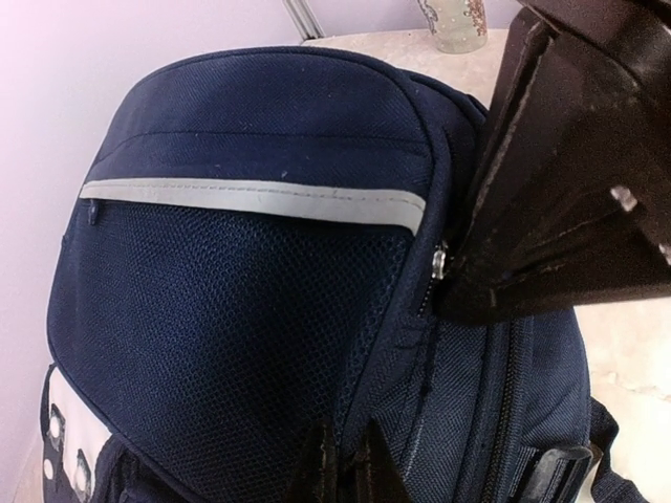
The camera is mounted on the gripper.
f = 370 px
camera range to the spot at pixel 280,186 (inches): 4
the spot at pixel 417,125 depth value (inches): 4
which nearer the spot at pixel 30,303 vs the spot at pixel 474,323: spot at pixel 474,323
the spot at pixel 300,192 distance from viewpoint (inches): 4
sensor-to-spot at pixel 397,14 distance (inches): 22
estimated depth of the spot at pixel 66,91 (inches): 15
